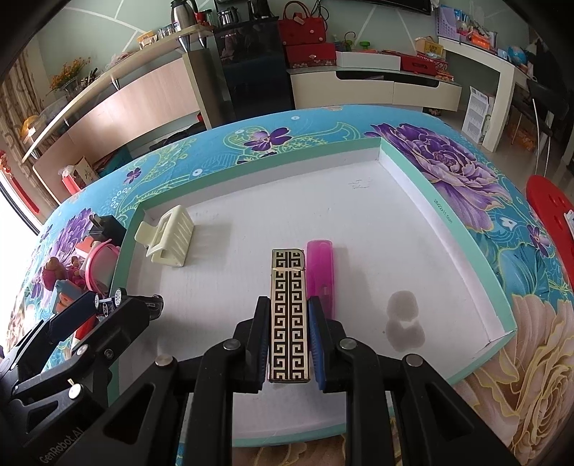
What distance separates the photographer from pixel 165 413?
0.145ft

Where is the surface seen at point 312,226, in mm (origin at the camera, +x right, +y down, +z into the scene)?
(23, -17, 186)

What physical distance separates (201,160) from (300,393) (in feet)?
0.998

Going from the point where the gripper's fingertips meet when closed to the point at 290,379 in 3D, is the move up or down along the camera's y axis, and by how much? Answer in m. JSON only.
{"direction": "down", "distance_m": 0.023}

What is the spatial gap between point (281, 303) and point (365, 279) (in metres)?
0.071

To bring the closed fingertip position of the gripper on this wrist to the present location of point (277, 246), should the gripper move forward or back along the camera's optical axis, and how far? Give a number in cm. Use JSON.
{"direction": "forward", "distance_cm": 5.0}

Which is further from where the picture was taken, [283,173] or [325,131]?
[325,131]

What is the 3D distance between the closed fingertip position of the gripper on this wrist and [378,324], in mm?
62

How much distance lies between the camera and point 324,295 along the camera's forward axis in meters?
0.138

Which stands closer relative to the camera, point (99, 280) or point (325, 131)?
point (99, 280)

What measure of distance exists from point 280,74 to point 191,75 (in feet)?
1.615

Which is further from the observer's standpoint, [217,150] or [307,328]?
[217,150]

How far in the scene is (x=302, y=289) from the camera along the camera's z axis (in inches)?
4.68

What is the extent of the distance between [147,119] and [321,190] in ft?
4.904

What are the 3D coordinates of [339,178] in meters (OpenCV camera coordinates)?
(0.056, -0.071, 0.216)

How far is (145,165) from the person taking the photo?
316 millimetres

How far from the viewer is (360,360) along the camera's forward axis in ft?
0.222

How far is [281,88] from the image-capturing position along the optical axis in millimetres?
962

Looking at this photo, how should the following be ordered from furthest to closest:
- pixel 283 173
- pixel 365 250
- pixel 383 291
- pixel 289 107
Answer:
1. pixel 289 107
2. pixel 283 173
3. pixel 365 250
4. pixel 383 291

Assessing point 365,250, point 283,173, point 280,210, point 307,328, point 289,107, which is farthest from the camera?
point 289,107

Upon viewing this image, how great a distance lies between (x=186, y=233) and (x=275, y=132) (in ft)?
0.666

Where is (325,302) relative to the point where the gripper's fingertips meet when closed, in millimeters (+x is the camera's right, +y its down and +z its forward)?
(24, -1, 6)

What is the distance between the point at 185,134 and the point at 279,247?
3.415ft

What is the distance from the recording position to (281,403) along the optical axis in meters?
0.112

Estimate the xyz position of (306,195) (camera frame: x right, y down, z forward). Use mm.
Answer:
(20, -49, 209)

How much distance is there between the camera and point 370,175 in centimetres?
21.4

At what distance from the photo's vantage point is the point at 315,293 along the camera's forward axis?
0.140 meters
